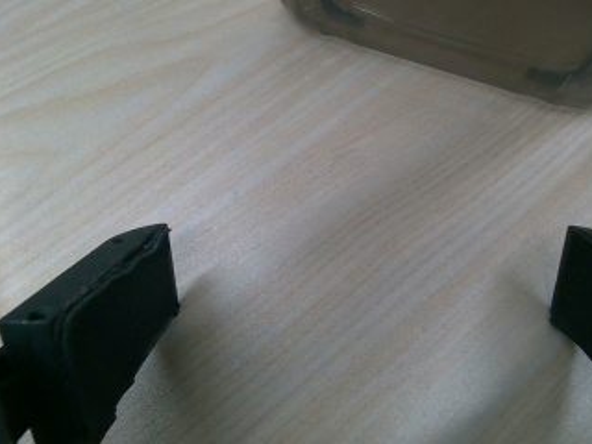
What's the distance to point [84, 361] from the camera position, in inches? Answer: 2.5 inches
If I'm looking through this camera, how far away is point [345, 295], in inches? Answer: 4.0 inches
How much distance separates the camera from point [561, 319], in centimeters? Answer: 9.2 centimeters
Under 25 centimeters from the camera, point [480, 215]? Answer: yep
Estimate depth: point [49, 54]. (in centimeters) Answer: 14.6 centimeters
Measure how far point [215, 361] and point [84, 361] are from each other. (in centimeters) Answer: 4.0 centimeters
